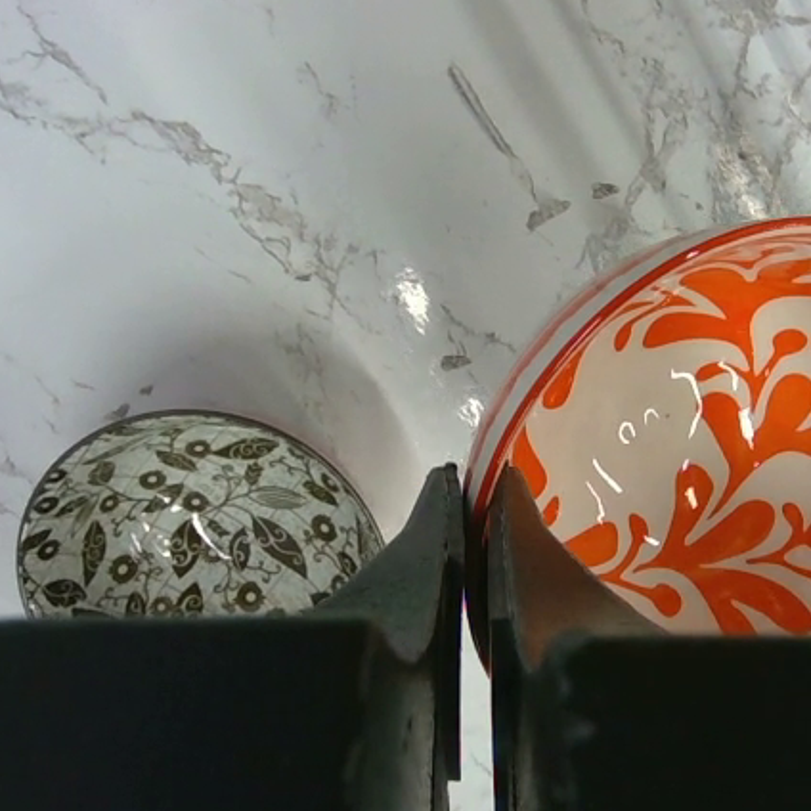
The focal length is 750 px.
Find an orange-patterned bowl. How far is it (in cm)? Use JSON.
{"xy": [748, 425], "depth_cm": 18.4}
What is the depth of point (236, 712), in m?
0.032
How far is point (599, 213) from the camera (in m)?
0.259
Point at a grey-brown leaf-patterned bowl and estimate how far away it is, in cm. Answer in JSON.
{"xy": [175, 511], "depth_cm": 27.4}
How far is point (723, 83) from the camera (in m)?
0.248
